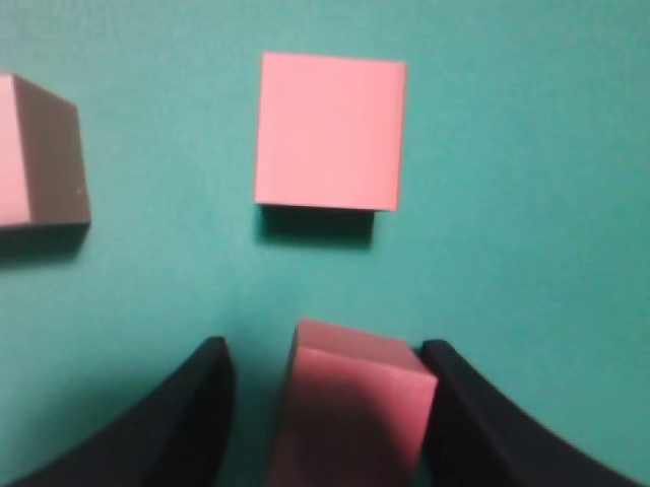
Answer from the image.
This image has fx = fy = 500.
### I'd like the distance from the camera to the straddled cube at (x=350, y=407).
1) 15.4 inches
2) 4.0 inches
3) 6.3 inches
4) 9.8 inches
2

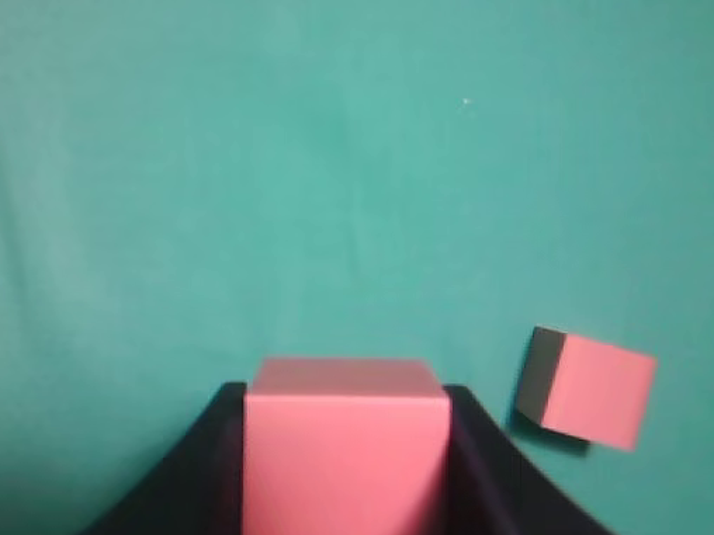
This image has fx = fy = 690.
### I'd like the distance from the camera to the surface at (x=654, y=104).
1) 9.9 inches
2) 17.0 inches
1

